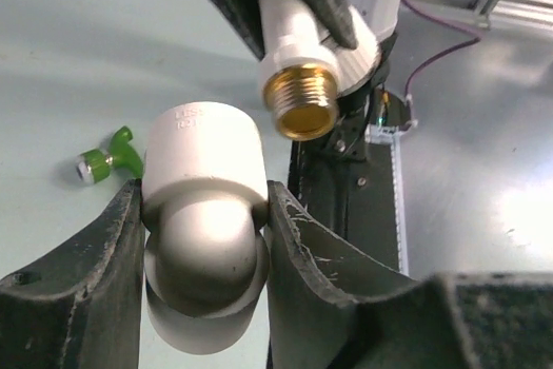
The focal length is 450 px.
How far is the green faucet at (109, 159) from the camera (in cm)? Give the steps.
True size ≈ 7.1 cm
Endpoints: (78, 171), (135, 150)
Apparent size = √((135 − 78)² + (171 − 150)²) = 61 px
Depth = focal length × true size / apparent size = 450 × 7.1 / 61 = 52.4 cm
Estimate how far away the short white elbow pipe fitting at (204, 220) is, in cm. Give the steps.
True size ≈ 6.9 cm
Endpoints: (203, 102), (207, 352)
Apparent size = √((207 − 203)² + (352 − 102)²) = 250 px
Depth = focal length × true size / apparent size = 450 × 6.9 / 250 = 12.4 cm
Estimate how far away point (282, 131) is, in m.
0.144
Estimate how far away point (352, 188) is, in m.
0.562
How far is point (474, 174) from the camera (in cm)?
59.2
